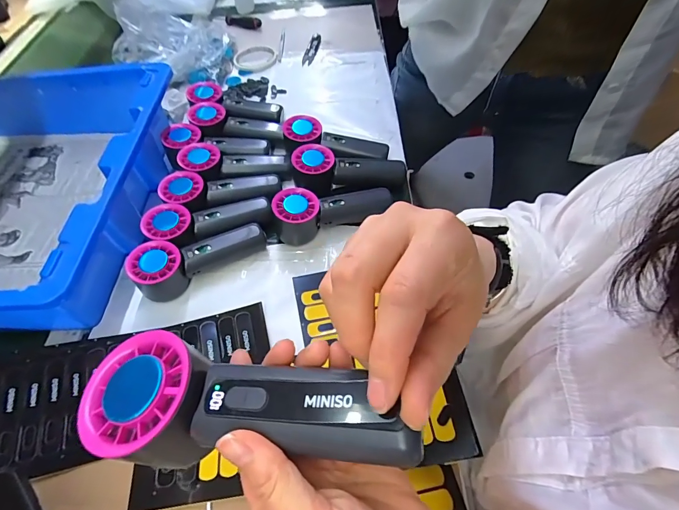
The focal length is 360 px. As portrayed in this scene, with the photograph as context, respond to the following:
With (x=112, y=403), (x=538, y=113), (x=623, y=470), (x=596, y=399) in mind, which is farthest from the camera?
(x=538, y=113)

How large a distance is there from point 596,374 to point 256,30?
0.836 metres

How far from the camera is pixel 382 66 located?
2.238ft

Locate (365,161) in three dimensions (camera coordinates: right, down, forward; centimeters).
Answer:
(3.5, -13.1, 50.2)

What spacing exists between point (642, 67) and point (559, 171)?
0.195 metres

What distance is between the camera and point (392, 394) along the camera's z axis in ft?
0.443

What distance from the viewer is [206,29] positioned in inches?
26.50

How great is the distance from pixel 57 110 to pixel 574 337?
0.765 metres

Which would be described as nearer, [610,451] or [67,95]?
[610,451]

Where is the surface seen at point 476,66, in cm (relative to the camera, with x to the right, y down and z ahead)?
(17.3, -24.0, 45.9)

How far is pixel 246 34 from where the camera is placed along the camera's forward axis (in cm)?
74.3

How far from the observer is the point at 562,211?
1.034 feet

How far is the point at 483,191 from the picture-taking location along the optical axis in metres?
0.903

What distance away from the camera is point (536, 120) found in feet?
1.705

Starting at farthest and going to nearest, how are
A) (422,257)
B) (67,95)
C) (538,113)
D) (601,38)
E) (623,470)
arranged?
(67,95) > (538,113) > (601,38) > (623,470) > (422,257)

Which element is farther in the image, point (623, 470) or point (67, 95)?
point (67, 95)

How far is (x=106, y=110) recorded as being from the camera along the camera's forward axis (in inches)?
23.01

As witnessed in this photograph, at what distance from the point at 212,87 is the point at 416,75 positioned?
13.11 inches

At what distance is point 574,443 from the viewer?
233mm

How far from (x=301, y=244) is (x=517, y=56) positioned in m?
0.349

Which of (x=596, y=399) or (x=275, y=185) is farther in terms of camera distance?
(x=275, y=185)

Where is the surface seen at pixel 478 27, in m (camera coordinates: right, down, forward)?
(0.157, -0.259, 0.410)

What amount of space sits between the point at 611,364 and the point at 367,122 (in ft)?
1.581
